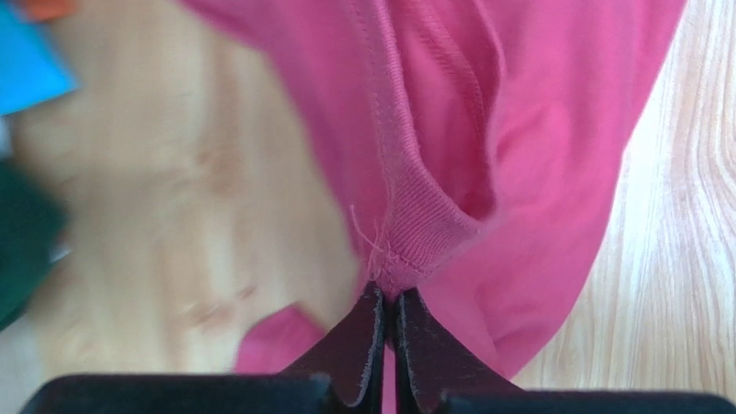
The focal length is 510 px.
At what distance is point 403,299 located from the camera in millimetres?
120

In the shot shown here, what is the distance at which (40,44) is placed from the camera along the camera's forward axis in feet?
0.930

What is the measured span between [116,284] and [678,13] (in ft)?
1.075

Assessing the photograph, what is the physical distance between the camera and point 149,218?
29.8 cm

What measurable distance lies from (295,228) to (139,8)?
141 mm

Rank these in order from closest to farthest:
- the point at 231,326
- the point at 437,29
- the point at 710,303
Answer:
the point at 437,29
the point at 710,303
the point at 231,326

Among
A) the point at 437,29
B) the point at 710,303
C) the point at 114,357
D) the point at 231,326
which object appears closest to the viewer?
the point at 437,29

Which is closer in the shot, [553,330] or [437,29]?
[437,29]

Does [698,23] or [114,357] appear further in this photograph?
[114,357]

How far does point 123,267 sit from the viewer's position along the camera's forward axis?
1.017 ft

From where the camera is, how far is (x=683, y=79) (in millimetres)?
209

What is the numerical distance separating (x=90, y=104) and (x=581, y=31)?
10.23 inches

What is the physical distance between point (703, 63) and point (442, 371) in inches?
7.91

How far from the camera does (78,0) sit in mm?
284

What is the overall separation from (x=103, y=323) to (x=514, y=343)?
25.2cm

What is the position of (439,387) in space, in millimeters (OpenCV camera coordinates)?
(10, 26, 72)

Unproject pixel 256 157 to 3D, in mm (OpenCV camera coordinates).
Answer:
(-58, -26, 272)

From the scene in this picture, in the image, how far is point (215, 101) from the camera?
0.894 ft

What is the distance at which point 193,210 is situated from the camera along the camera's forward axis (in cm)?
28.9

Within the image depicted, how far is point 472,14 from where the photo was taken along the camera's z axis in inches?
7.85

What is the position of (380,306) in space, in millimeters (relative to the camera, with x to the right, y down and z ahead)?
(3, 23, 116)

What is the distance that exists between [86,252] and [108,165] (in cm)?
5.8
